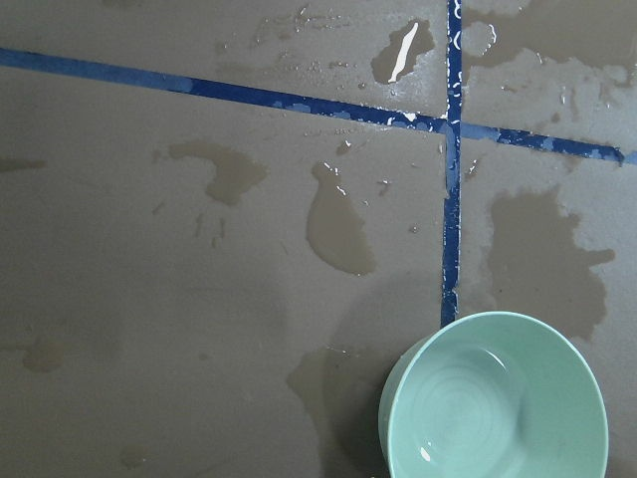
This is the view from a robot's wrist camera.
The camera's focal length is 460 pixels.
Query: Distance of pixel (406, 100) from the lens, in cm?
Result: 28.7 centimeters
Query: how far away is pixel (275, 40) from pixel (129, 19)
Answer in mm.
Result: 81 millimeters
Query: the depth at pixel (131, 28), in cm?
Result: 25.7 centimeters
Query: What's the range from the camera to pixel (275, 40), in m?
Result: 0.274 meters
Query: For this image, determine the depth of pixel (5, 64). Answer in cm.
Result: 24.0 centimeters
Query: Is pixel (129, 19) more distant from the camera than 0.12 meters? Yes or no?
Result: Yes
